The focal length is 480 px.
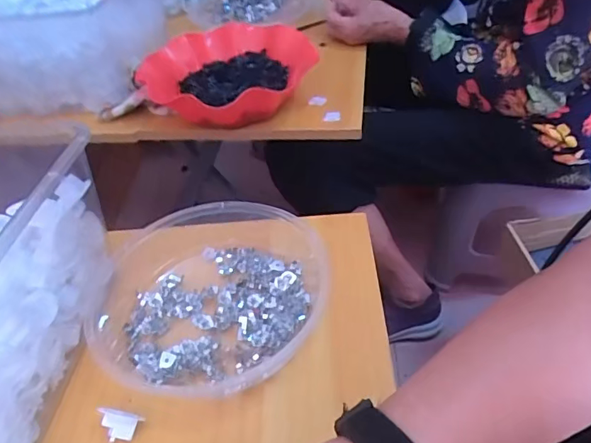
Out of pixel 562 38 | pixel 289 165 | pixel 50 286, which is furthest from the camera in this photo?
pixel 289 165

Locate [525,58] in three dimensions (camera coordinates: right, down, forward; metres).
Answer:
(0.299, -0.211, 0.626)

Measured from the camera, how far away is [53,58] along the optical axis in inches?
24.64

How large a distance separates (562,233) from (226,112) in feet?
1.67

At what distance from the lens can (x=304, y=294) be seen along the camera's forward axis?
1.341 ft

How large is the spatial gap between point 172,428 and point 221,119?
36.6 cm

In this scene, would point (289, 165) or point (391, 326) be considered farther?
point (391, 326)

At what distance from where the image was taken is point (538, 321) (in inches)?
9.43

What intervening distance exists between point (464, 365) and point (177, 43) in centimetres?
59.9

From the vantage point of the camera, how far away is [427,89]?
0.74 meters

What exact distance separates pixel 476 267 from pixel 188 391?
2.488 feet

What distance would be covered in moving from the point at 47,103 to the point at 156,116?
0.17 metres

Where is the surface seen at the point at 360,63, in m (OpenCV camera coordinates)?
(0.102, -0.246, 0.749)

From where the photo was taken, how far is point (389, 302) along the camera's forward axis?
884 mm

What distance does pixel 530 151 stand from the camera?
71.4cm

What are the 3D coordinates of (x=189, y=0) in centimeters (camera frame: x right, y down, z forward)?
(-20.5, -42.7, 93.4)

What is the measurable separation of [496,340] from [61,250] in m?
0.30

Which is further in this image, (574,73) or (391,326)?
(391,326)

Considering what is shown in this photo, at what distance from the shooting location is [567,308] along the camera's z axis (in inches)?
9.44

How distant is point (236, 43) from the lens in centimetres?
71.1

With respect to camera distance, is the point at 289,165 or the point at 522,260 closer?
the point at 522,260

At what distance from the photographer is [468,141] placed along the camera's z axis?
0.71 metres

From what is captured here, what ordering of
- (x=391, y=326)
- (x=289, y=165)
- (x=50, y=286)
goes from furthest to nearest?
(x=391, y=326)
(x=289, y=165)
(x=50, y=286)
